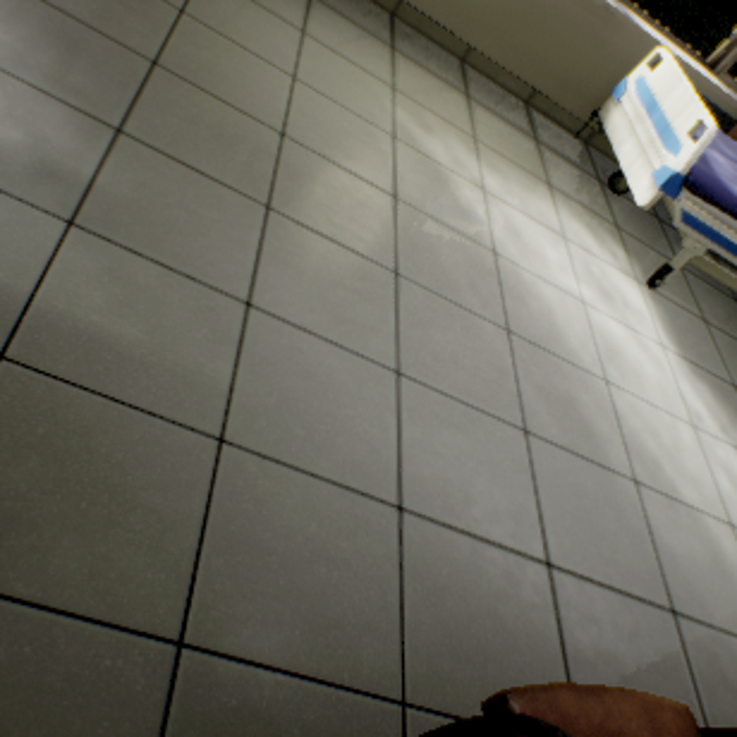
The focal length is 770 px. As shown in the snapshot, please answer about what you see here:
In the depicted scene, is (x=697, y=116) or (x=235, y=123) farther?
(x=697, y=116)

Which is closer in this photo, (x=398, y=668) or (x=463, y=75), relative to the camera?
(x=398, y=668)

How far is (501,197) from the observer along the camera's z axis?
12.0 feet

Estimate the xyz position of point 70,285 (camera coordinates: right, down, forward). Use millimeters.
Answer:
(-711, -199, 1850)

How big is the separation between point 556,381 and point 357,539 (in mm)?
1281

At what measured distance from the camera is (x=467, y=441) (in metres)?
2.31

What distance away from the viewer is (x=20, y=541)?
1.40m

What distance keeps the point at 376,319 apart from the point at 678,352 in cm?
188

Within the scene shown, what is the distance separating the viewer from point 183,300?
2.03 m

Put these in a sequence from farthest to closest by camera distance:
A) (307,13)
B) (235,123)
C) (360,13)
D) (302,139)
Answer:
(360,13) → (307,13) → (302,139) → (235,123)

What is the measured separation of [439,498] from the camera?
2.08 metres

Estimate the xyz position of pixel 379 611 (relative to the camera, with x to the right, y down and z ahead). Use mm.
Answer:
(26, 550, 1734)

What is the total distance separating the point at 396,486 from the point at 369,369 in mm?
405

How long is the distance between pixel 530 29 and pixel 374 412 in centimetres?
333

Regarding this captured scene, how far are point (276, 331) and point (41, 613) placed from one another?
1.02 metres

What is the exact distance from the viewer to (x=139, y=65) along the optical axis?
2637 millimetres

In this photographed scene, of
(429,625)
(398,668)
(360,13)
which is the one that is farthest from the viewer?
(360,13)

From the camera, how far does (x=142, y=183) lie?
2.24 m

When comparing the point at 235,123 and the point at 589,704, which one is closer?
the point at 589,704

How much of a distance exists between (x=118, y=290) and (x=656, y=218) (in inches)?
152

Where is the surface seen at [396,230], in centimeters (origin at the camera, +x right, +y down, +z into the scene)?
(11, -52, 288)

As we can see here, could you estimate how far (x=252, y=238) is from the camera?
7.76ft

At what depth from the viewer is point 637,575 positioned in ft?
7.70
